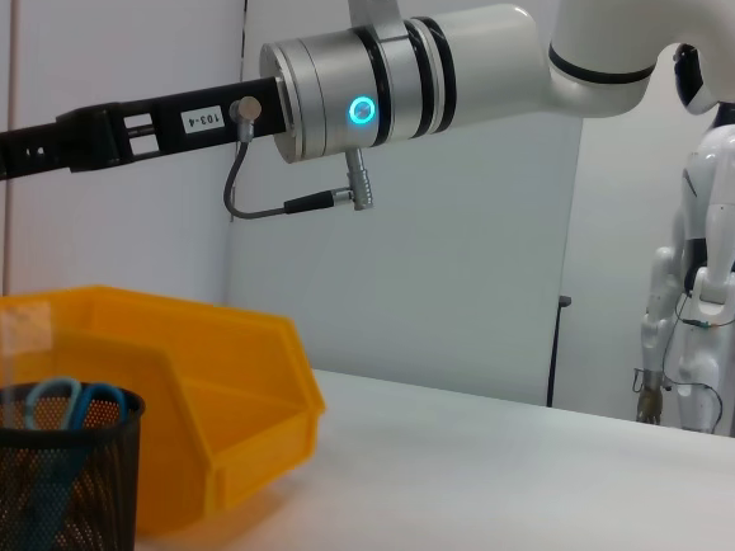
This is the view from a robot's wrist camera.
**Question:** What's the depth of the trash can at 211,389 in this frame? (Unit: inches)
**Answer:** 22.6 in

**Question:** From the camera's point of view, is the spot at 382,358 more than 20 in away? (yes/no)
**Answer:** yes

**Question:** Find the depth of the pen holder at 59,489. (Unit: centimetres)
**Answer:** 33.9 cm

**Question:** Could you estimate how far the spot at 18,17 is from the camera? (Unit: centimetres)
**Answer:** 54.9 cm

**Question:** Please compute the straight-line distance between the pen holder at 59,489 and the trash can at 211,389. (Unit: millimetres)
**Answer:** 236 mm

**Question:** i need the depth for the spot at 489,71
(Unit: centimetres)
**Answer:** 43.4 cm

